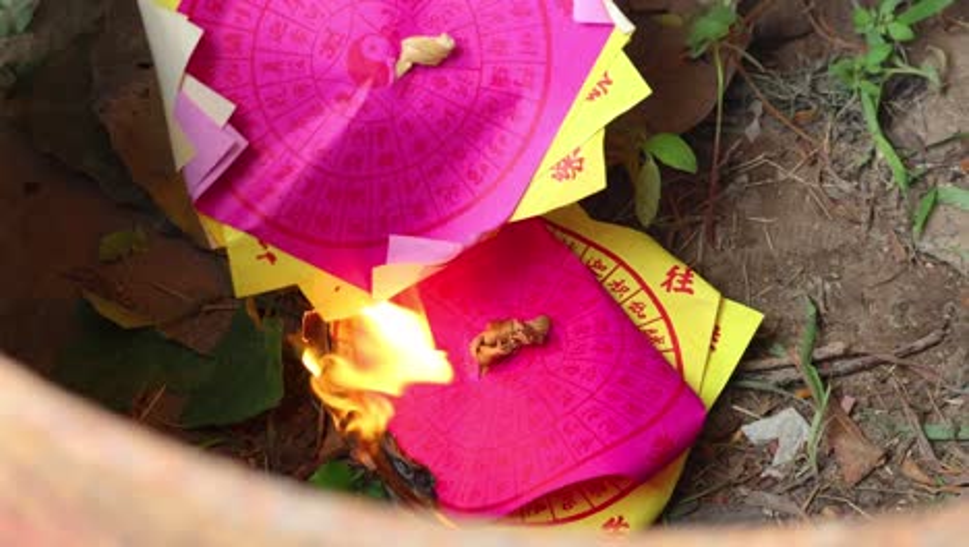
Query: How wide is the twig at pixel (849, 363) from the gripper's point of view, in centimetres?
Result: approximately 0.7 centimeters
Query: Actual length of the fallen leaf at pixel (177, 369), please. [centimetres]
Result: approximately 10.7 centimeters
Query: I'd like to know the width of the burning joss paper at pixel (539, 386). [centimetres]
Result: approximately 13.6 centimeters
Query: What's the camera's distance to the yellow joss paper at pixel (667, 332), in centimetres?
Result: approximately 98.8 centimeters
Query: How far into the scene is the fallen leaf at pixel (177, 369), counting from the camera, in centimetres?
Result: approximately 96.4 centimeters
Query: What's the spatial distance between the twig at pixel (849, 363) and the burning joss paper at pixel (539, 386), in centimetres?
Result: approximately 16.2 centimeters
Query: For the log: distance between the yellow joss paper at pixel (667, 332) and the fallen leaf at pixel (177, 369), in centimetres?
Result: approximately 24.2 centimeters
